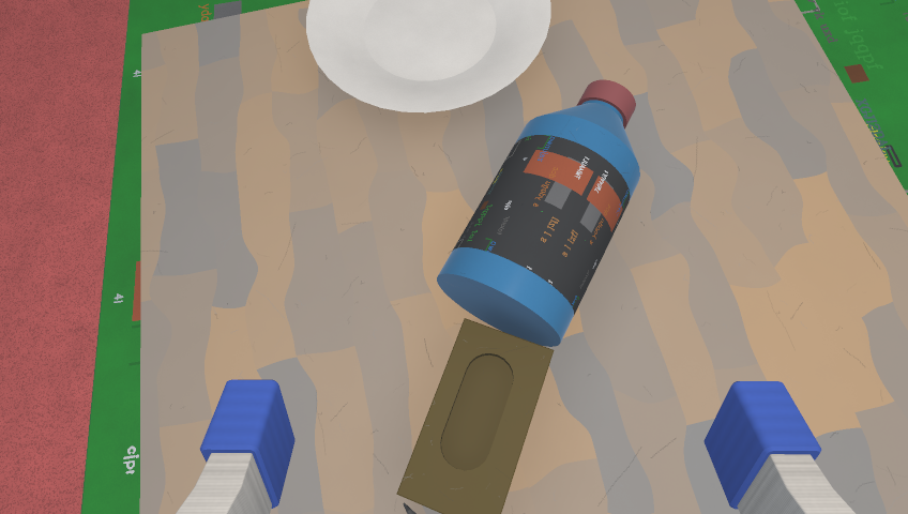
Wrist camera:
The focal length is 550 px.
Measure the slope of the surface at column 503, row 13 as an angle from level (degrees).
about 26 deg

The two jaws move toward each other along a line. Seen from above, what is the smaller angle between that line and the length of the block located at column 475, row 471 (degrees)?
about 69 deg

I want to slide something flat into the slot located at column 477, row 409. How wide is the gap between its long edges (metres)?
about 0.02 metres

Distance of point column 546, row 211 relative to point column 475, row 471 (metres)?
about 0.12 metres

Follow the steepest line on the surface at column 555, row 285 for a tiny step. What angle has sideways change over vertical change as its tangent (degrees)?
about 52 deg

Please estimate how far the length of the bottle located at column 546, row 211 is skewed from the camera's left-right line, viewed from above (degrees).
about 61 deg

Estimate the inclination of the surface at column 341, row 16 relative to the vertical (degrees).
about 66 deg

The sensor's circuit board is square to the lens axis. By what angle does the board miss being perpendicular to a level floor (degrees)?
about 68 deg

